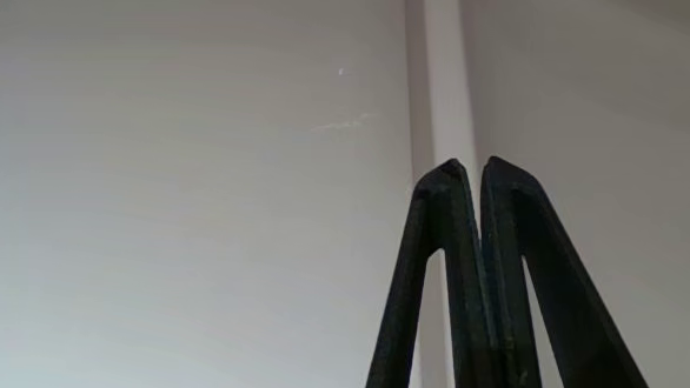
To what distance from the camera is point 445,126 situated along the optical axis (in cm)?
28.3

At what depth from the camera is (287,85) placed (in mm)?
366

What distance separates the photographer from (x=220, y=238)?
1.015ft

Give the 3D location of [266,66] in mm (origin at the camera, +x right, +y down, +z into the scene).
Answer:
(-37, -61, 373)

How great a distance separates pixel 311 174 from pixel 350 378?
97 mm

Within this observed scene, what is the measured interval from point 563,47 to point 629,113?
0.054 metres

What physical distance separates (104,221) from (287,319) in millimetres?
87

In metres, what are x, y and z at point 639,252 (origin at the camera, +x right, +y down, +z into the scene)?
(0.150, 0.030, 0.374)

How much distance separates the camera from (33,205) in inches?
12.46

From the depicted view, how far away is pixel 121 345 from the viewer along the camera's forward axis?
0.915 feet

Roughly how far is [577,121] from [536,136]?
3.5cm

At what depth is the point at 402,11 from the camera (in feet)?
1.313

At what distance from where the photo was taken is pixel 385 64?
1.235ft

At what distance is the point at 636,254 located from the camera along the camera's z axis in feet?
1.224

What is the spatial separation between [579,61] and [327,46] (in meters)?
0.153

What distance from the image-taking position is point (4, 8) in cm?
38.9

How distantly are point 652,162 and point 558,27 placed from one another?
9.7 cm

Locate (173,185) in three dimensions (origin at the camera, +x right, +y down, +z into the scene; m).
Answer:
(-0.071, -0.003, 0.326)
